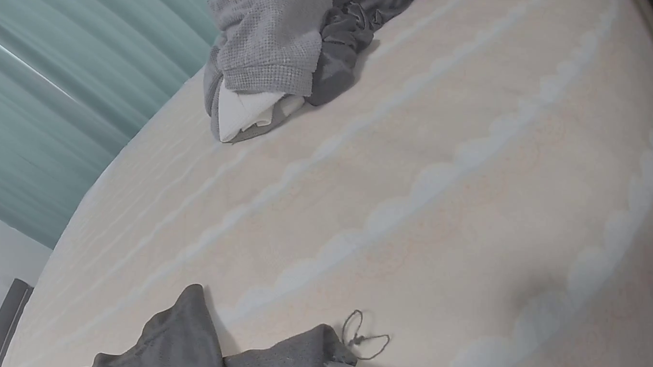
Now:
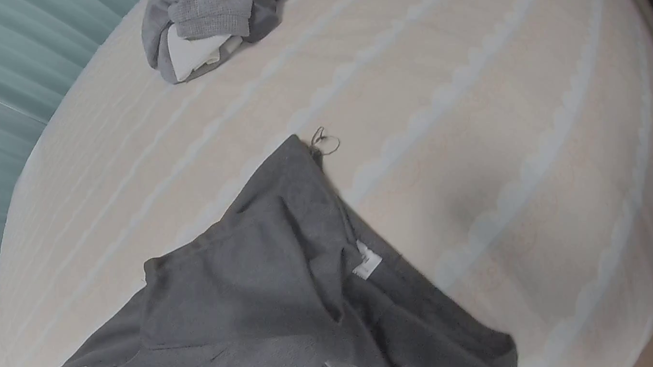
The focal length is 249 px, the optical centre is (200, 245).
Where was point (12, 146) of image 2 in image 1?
[94, 156]
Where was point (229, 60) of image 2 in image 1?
[284, 125]
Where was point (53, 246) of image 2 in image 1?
[79, 274]
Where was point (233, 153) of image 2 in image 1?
[241, 266]
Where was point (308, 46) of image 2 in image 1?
[386, 122]
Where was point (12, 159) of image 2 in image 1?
[91, 167]
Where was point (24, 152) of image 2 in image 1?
[103, 163]
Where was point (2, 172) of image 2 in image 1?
[80, 176]
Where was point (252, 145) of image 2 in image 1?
[265, 265]
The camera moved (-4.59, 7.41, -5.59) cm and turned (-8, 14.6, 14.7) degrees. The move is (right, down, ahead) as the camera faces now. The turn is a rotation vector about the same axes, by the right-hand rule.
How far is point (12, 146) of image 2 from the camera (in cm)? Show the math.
Same point in image 1: (94, 156)
Lens distortion: too large to triangulate
Estimated depth ≈ 130.2 cm
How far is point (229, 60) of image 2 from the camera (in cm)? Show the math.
Same point in image 1: (284, 125)
Lens distortion: too large to triangulate
Estimated depth ≈ 26.2 cm
